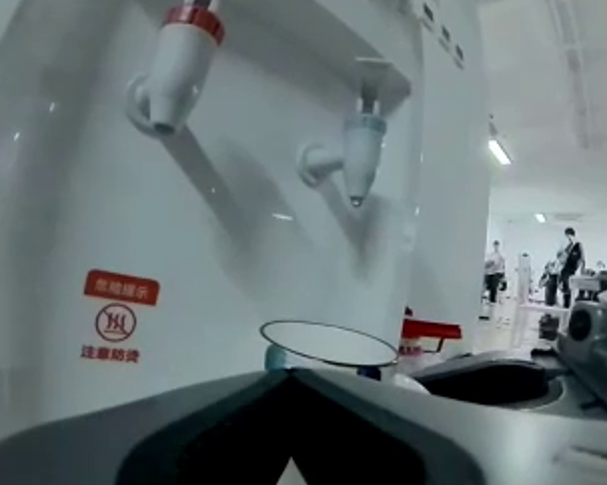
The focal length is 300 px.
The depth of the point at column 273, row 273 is 184 millimetres.
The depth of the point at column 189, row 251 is 149 millimetres.
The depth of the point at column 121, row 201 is 125 millimetres.
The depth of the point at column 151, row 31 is 118 millimetres.
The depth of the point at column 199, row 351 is 156 millimetres.
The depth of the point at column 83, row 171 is 111 millimetres.
